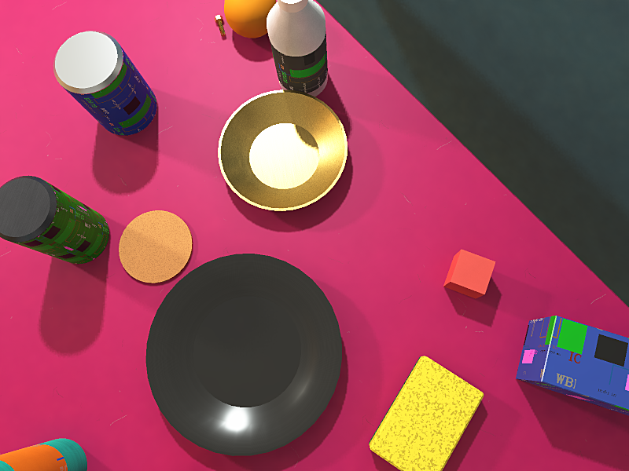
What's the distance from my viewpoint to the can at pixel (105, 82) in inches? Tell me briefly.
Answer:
Looks like 21 in.
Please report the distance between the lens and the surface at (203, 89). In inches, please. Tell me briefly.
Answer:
The camera is 25 in from the surface at (203, 89).
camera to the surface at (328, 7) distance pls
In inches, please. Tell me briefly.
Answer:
It's roughly 46 in from the lens.
